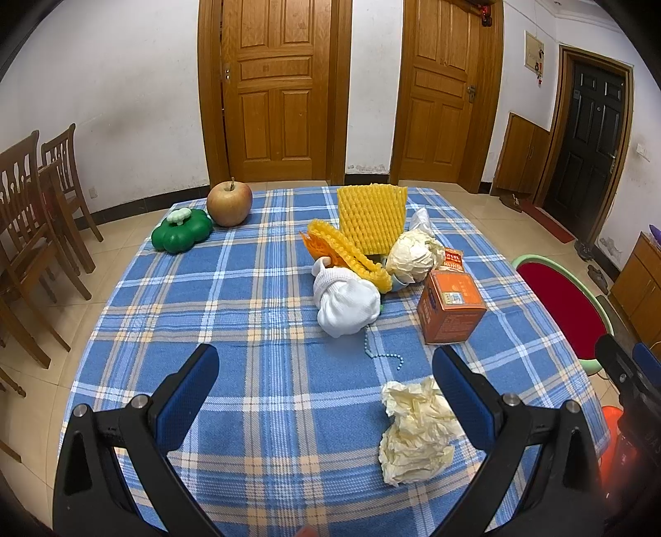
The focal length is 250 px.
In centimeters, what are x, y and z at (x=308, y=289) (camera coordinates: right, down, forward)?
(-1.9, 1.7, 25.9)

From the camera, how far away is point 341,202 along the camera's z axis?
259mm

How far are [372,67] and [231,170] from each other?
1339 millimetres

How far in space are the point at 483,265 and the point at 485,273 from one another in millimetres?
17

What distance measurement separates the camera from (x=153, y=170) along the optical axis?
1.416m

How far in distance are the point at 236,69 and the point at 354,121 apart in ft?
3.210

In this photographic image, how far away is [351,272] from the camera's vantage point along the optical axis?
198mm

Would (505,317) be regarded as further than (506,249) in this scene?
No

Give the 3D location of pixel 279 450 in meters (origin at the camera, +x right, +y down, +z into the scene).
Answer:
(-0.032, 0.119, 0.138)

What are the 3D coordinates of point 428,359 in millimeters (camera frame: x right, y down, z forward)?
(87, 74, 197)

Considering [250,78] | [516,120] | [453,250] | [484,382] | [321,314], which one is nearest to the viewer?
[484,382]

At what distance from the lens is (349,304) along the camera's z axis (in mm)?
175

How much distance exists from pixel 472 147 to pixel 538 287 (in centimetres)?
212.1

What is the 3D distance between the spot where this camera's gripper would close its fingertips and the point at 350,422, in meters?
0.077

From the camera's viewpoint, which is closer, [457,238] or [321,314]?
[321,314]

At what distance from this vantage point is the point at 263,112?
157.5 cm

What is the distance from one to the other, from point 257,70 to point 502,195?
7.980ft

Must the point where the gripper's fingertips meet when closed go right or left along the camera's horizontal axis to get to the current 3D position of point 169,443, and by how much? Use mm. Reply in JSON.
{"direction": "left", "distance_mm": 49}

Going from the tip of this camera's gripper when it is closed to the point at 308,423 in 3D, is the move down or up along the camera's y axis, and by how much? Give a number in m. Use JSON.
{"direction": "down", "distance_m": 0.070}

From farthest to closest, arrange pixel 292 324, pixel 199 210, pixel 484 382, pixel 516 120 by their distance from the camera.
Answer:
pixel 516 120 → pixel 199 210 → pixel 292 324 → pixel 484 382

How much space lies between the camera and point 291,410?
162 millimetres

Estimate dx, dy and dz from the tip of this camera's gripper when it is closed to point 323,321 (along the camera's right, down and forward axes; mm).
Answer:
(-3, 2, 60)

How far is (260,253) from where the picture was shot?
30.4 cm

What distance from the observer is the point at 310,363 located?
0.194 m

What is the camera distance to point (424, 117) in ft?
5.644

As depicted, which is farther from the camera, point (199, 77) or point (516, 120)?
point (516, 120)

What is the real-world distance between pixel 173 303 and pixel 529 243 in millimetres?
2061
